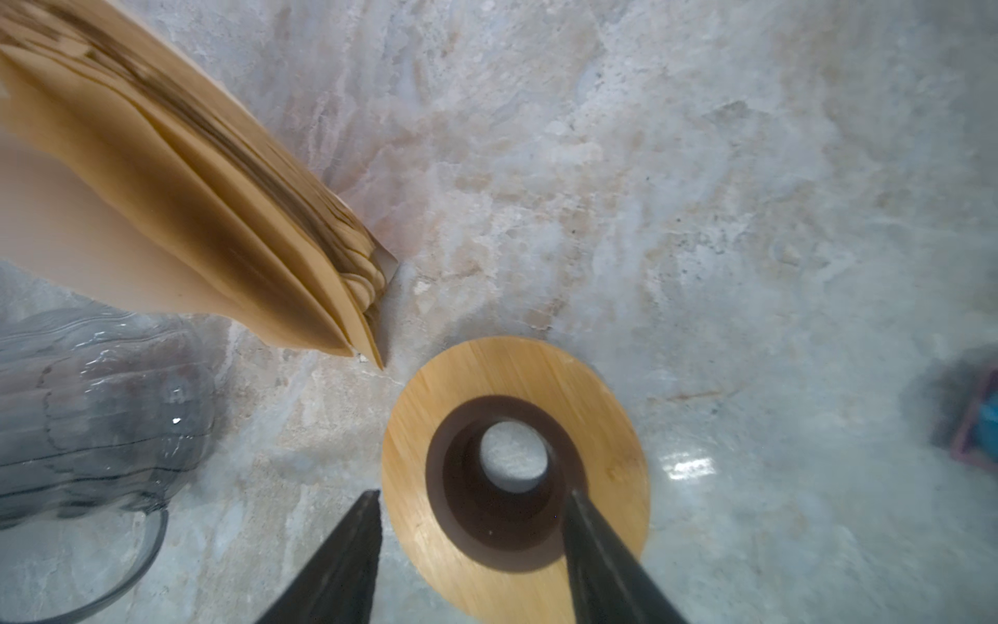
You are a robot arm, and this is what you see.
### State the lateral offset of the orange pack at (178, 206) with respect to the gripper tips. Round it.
9 centimetres left.

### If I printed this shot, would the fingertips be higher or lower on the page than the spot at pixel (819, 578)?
In the shot, the fingertips appear higher than the spot at pixel (819, 578).

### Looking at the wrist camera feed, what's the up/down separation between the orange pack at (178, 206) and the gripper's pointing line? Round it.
6 centimetres up in the wrist view.

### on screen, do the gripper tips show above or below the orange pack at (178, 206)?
The gripper tips appear below the orange pack at (178, 206) in the camera image.

